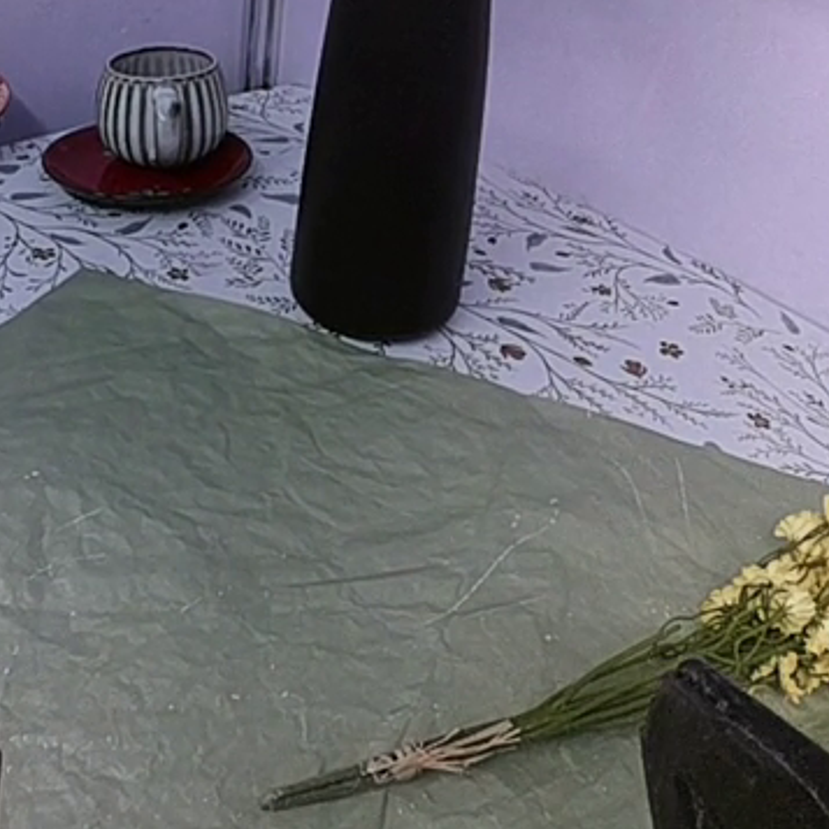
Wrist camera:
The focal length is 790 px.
> Compute the distance along the gripper's forward axis from the finger tips to the black vase seen at (402,77). In centimetres, please.
30.6 cm
> Tell me whether the black vase seen at (402,77) is left or right of the end effector.
Right
